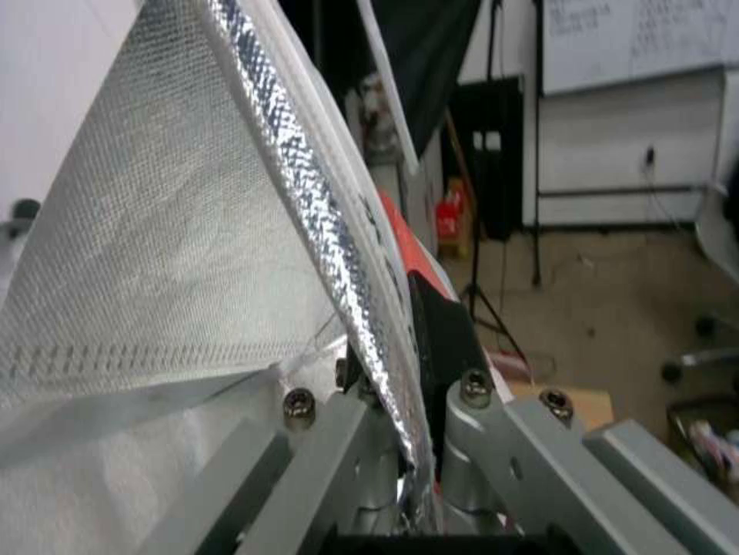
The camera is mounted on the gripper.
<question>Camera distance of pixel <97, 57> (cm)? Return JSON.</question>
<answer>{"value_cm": 80}</answer>
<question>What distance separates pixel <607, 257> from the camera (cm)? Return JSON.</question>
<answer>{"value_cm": 237}</answer>
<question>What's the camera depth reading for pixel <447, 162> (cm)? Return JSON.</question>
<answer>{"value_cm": 270}</answer>
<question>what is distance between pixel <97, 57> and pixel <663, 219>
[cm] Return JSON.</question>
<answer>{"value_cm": 298}</answer>
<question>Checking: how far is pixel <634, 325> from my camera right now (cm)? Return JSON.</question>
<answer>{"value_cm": 191}</answer>
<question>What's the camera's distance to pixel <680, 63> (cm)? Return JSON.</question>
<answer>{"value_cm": 187}</answer>
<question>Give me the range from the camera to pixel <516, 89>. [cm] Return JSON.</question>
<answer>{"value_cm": 237}</answer>
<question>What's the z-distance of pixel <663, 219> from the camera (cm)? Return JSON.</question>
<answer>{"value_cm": 241}</answer>
